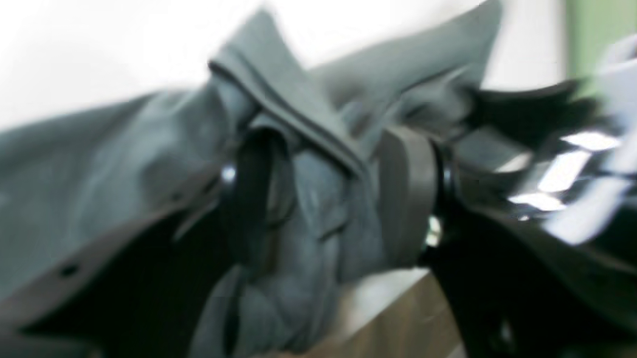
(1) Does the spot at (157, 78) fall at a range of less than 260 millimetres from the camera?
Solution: yes
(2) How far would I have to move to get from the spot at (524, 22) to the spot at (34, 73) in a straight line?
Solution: 327 millimetres
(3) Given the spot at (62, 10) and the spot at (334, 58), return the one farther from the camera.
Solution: the spot at (334, 58)
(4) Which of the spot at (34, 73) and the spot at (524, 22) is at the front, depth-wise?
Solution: the spot at (34, 73)
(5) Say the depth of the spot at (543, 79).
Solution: 292 millimetres
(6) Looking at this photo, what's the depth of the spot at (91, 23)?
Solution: 122 millimetres
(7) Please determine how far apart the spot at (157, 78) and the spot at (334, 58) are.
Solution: 85 millimetres
